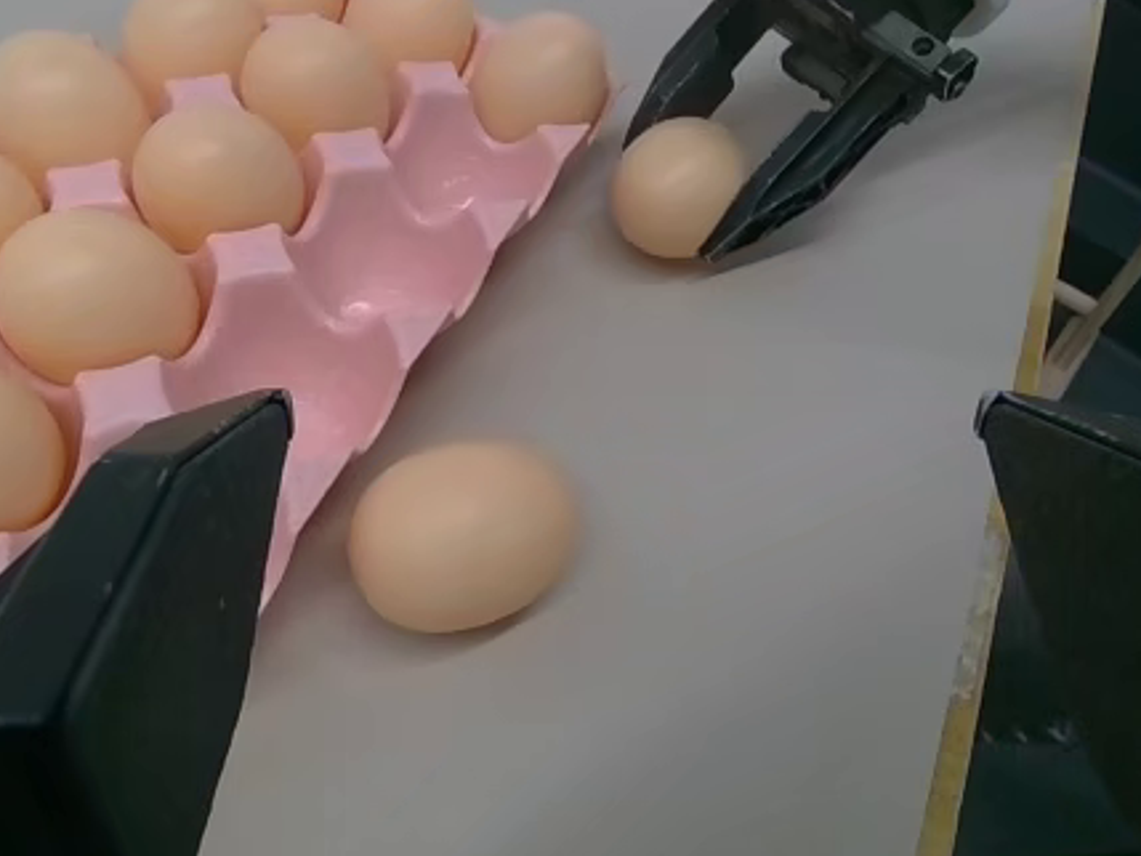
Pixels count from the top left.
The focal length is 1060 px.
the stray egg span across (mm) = 47
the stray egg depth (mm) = 197
